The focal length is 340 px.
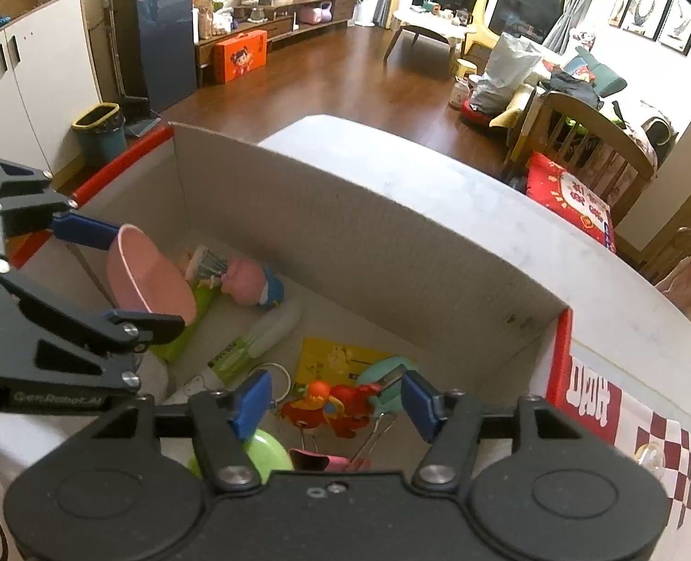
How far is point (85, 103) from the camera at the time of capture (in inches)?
45.19

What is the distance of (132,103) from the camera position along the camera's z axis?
1.50 meters

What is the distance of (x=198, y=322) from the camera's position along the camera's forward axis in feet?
0.73

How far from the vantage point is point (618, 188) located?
3.767 ft

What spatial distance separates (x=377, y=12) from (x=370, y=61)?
1.69 meters

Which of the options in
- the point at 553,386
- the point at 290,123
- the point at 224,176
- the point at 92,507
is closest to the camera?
the point at 92,507

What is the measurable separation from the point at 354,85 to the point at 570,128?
152.2cm

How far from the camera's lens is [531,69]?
5.168ft

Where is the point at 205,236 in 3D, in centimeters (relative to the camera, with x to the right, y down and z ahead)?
(-11.7, -3.8, 26.8)

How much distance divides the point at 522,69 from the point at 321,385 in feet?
7.43

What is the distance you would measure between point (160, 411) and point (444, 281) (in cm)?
15.6

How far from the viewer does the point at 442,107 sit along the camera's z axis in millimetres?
2151

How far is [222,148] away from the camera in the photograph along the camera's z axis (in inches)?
7.62

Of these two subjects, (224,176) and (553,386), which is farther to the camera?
(224,176)

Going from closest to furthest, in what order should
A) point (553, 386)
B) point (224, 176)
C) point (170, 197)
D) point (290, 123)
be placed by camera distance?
point (553, 386) → point (224, 176) → point (170, 197) → point (290, 123)

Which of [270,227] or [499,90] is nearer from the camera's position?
[270,227]

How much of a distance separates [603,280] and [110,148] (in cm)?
184.2

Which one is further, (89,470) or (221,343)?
(221,343)

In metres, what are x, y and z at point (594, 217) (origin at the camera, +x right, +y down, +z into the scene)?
(0.687, -0.184, 0.745)

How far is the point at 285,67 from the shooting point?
7.236 feet

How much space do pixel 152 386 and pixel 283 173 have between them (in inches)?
5.59

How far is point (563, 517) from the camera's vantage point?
38 millimetres

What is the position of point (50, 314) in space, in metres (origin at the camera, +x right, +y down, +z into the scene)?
(-0.102, 0.010, 0.084)
